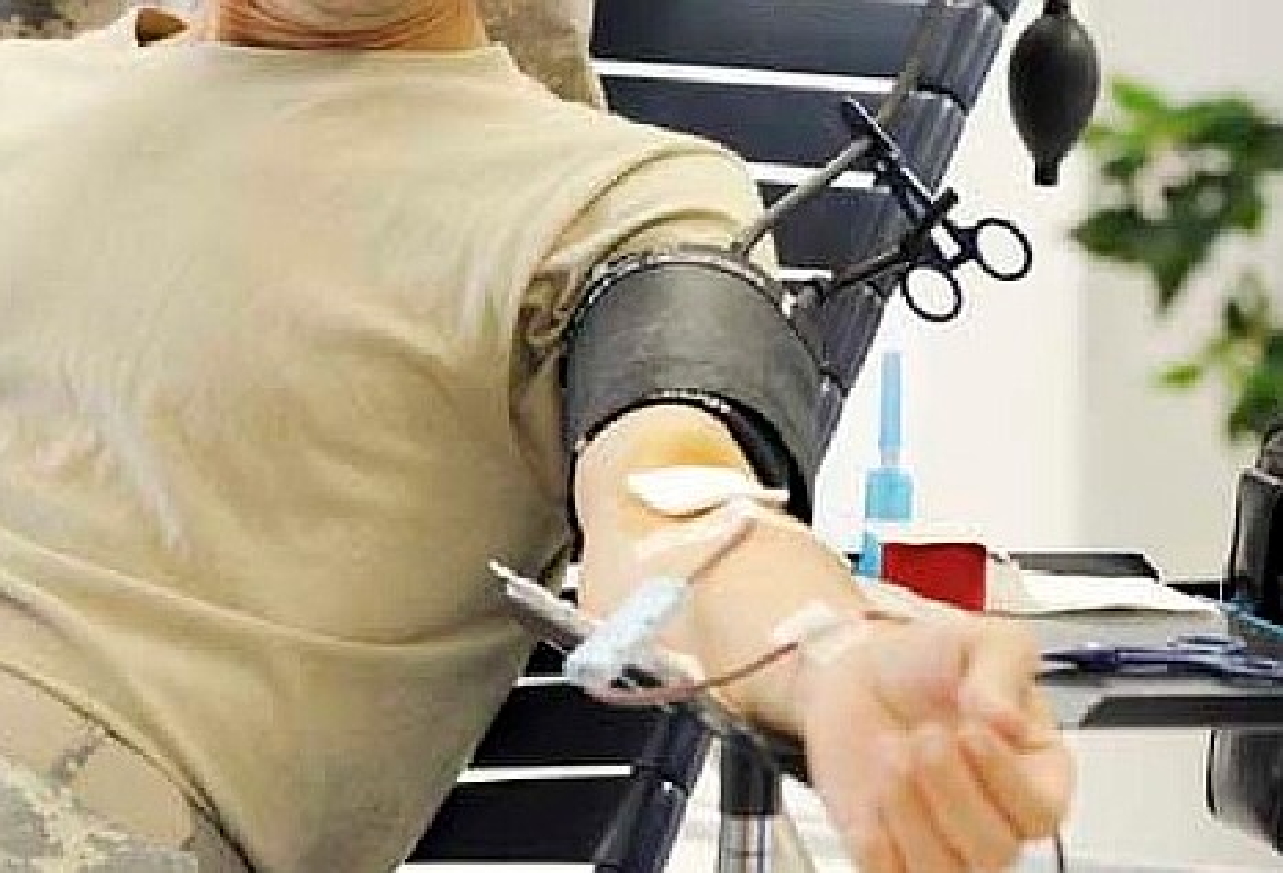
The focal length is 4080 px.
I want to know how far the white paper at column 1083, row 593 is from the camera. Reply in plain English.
The estimated depth of the white paper at column 1083, row 593 from the camera is 3.08 m.

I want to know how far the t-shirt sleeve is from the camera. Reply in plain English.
The estimated depth of the t-shirt sleeve from the camera is 2.45 m.

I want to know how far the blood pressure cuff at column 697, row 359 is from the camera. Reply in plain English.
The estimated depth of the blood pressure cuff at column 697, row 359 from the camera is 2.31 m.

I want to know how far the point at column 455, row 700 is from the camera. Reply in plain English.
The estimated depth of the point at column 455, row 700 from the camera is 2.63 m.

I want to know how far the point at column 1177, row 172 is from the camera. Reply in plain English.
The estimated depth of the point at column 1177, row 172 from the camera is 2.31 m.

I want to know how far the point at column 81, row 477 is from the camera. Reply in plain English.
The estimated depth of the point at column 81, row 477 from the camera is 2.57 m.

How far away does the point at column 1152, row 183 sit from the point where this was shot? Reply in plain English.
The z-distance from the camera to the point at column 1152, row 183 is 2.34 m.

